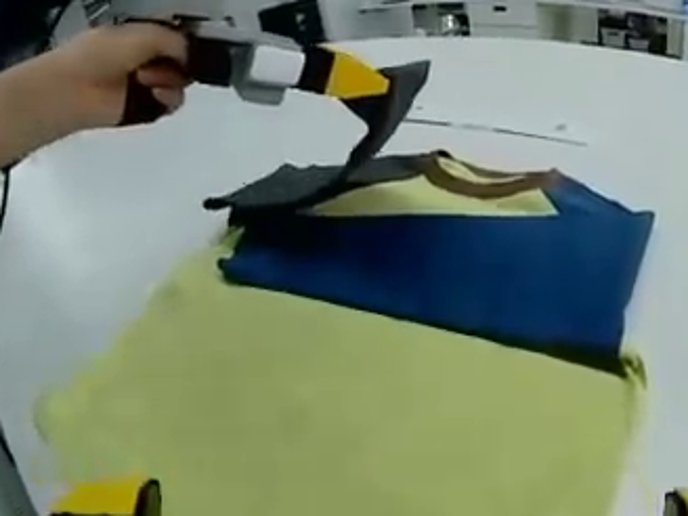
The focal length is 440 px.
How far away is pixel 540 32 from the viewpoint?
1.98 metres

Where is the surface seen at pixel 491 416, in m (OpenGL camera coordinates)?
(0.073, -0.080, -0.202)

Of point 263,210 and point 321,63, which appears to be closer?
point 321,63

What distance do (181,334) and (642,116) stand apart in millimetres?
586

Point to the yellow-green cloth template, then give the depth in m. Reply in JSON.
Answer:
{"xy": [359, 483], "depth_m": 0.190}

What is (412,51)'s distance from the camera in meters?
0.95

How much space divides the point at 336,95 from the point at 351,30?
288.8 centimetres

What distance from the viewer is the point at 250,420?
23.6 cm

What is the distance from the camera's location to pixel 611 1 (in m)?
1.67

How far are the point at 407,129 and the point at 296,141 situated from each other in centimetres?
15.1

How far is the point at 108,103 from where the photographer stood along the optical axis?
218 millimetres

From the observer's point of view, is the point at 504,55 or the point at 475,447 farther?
the point at 504,55

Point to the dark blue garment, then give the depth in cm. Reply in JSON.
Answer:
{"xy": [464, 263], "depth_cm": 29.5}

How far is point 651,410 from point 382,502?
0.14 m

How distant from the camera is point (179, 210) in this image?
49.3cm

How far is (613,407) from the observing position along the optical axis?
0.601 ft

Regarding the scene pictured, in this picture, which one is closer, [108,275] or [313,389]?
[313,389]

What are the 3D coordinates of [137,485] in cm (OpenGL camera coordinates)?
(-5.4, -5.5, -9.2)

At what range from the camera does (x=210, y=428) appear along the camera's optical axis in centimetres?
23.7
